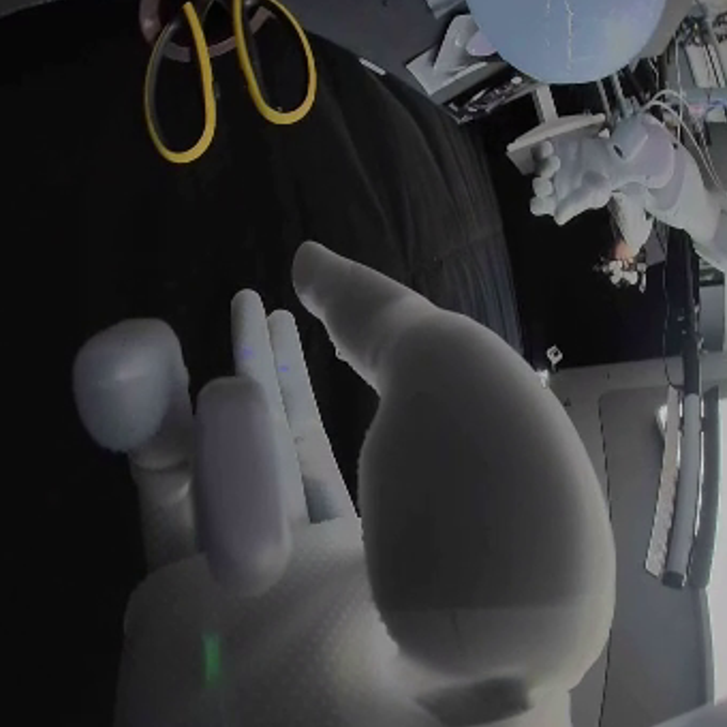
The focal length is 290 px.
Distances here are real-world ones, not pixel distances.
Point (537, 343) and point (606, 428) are 1.2 m apart.
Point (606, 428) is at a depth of 1.8 m.
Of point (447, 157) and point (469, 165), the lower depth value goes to point (447, 157).
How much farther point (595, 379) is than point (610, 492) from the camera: 1.0 m.
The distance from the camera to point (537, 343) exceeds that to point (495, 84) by 2.3 m.
